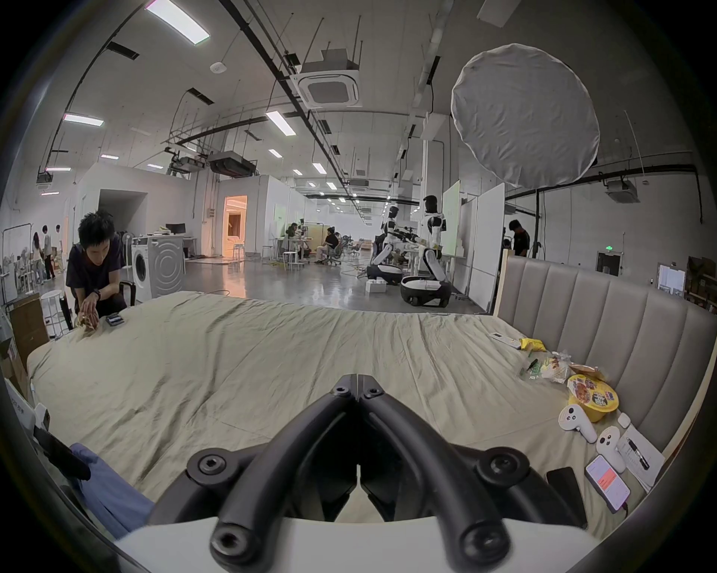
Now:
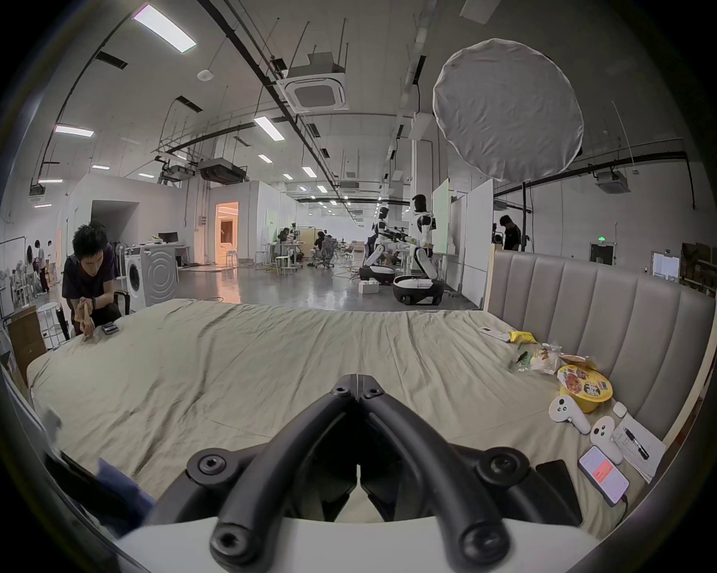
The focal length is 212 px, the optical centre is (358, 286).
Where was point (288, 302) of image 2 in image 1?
[294, 298]
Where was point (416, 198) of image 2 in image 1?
[427, 199]
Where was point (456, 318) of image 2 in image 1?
[467, 322]
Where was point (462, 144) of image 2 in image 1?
[479, 147]
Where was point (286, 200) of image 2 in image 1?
[295, 195]
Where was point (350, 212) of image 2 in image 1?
[359, 210]
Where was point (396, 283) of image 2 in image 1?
[403, 283]
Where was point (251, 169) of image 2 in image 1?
[261, 164]
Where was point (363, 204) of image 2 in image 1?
[371, 202]
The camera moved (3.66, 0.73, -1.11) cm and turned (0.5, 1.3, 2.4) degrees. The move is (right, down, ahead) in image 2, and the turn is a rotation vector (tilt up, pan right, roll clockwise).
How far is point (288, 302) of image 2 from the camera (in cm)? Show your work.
In image 1: (294, 298)
Lens distortion: small
Corrected for the turn = (294, 298) rotated by (-0.5, -1.3, -2.4) degrees = (289, 303)
Shift in x = 289 - 288 = 1 px, too small to triangulate
Estimated depth ≈ 299.9 cm
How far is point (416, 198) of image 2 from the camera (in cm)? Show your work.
In image 1: (427, 199)
Lens distortion: too large to triangulate
Estimated depth ≈ 278.1 cm
